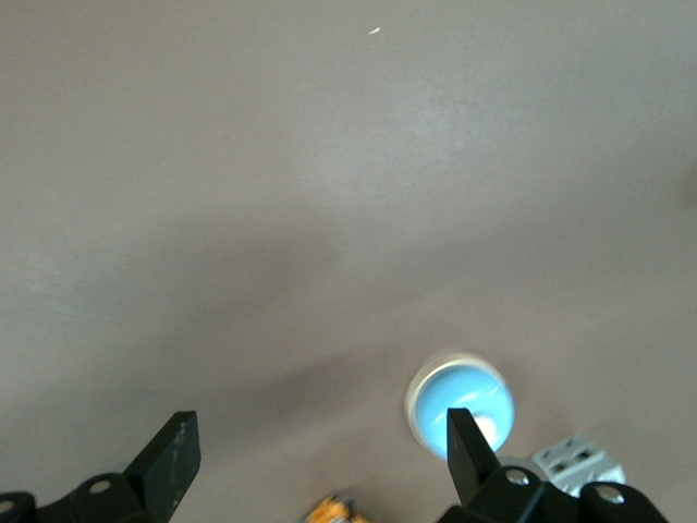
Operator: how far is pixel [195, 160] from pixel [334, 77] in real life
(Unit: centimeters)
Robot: Close to 9.3 cm.
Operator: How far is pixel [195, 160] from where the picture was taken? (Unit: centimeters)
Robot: Around 24.1 cm.
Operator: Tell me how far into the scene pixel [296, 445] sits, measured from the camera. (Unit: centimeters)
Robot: 27.1 cm or so.
